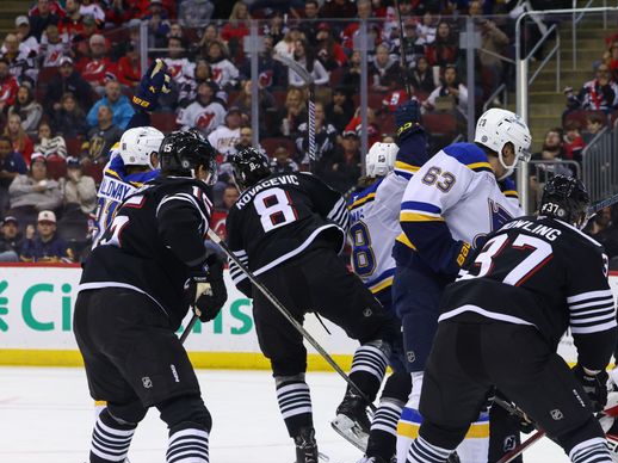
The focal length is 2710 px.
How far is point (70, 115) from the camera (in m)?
19.453
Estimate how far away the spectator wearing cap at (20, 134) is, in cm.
1956.2
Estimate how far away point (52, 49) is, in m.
20.484
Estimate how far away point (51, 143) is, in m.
19.297
